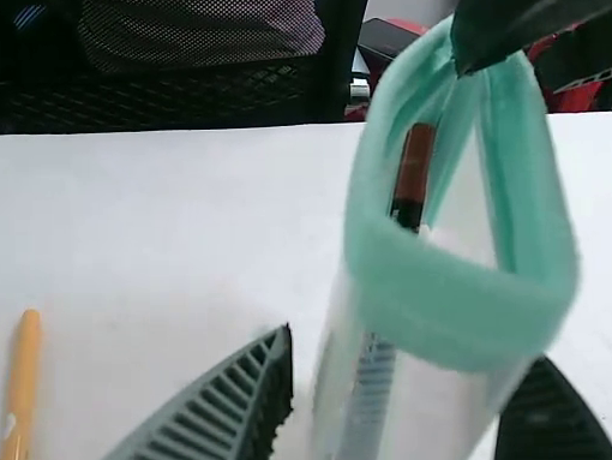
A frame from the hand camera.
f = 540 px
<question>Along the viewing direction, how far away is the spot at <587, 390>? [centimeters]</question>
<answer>29 cm</answer>
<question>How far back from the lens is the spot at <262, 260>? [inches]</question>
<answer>14 in</answer>
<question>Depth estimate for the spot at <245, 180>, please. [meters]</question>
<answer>0.41 m</answer>
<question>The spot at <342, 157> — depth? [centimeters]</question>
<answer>43 cm</answer>
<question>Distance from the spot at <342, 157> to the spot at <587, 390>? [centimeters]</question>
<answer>24 cm</answer>
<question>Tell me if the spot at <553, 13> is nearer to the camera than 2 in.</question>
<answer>no</answer>
